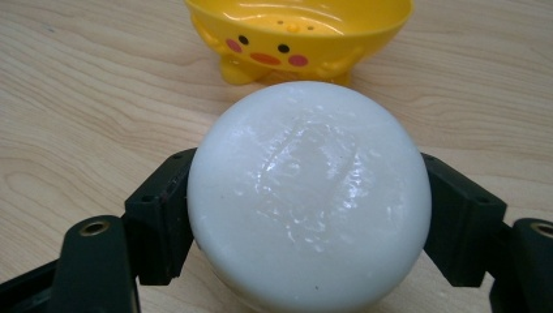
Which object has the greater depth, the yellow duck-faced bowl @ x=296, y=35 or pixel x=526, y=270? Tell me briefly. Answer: The yellow duck-faced bowl @ x=296, y=35 is the more distant one.
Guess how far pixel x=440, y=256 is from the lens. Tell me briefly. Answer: About 3.0 inches from the camera.
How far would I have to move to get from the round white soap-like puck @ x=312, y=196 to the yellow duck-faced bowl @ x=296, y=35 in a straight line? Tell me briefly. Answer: Roughly 3.3 inches in a straight line.
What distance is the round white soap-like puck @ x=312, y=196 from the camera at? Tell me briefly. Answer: About 2.7 inches.
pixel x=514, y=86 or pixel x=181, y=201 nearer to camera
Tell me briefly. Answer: Pixel x=181, y=201 is nearer.
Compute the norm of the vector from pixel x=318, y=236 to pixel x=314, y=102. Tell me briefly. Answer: approx 1.4 inches
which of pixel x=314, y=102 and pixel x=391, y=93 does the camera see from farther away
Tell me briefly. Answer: Pixel x=391, y=93 is more distant.
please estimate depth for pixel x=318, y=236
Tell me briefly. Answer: I'd estimate 2.5 inches.
